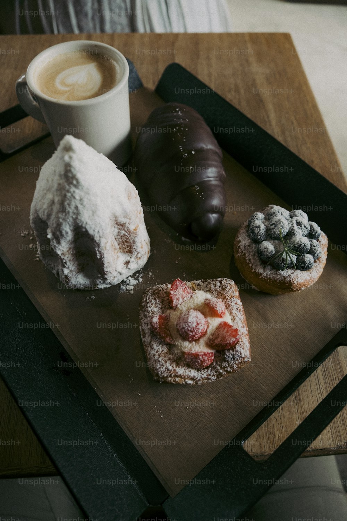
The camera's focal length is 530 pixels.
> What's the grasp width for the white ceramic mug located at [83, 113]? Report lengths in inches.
3.9 inches
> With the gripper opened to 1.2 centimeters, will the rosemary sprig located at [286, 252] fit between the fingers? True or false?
false
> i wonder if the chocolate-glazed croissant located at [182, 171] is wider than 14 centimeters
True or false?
false
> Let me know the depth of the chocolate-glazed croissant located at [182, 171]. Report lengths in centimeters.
46.0 centimeters
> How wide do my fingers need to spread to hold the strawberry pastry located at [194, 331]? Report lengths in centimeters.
8.6 centimeters
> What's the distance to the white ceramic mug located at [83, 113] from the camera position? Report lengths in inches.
17.5 inches
